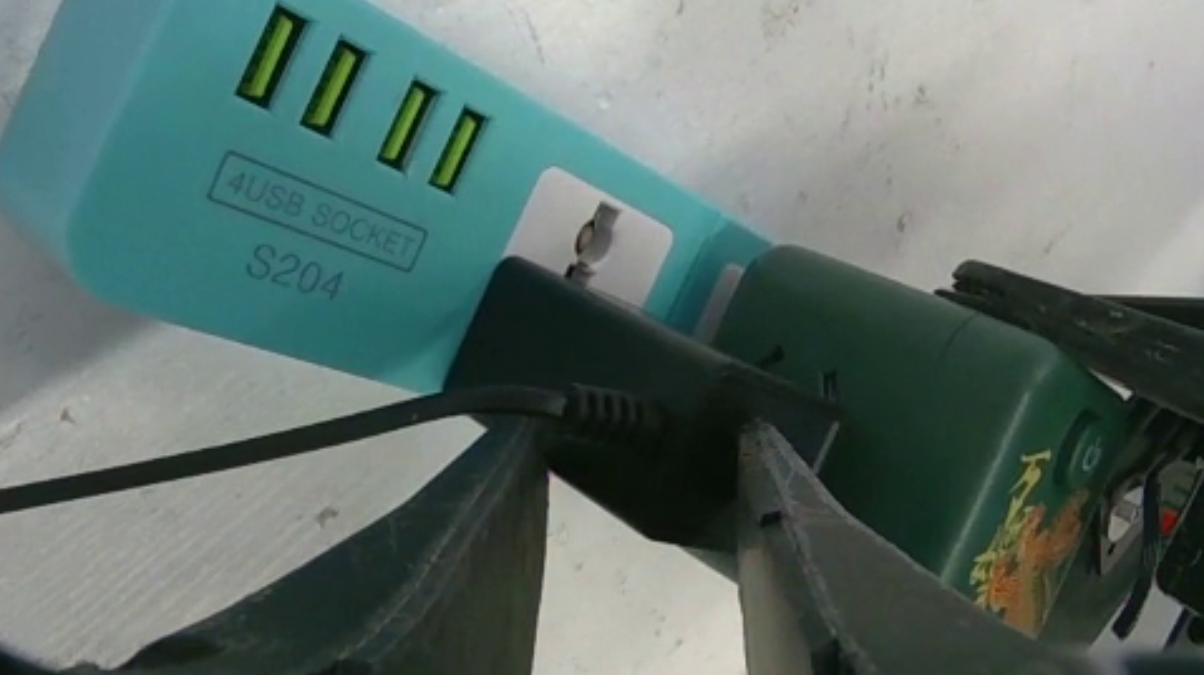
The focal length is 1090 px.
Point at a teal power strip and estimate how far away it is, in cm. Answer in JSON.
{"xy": [275, 175], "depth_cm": 14.1}
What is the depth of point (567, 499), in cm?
24.5
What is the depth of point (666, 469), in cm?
15.1
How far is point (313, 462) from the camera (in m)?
0.20
